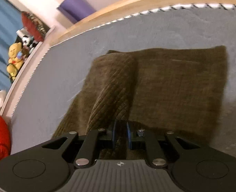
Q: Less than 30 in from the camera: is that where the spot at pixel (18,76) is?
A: nope
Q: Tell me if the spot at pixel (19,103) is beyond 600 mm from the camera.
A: yep
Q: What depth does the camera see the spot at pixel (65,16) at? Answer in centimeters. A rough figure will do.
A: About 84 cm from the camera.
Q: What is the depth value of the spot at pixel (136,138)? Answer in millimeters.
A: It's 90 mm away.
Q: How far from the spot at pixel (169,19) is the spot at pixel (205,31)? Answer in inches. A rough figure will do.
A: My estimate is 3 in.
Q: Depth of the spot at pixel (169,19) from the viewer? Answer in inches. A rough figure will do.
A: 8 in.
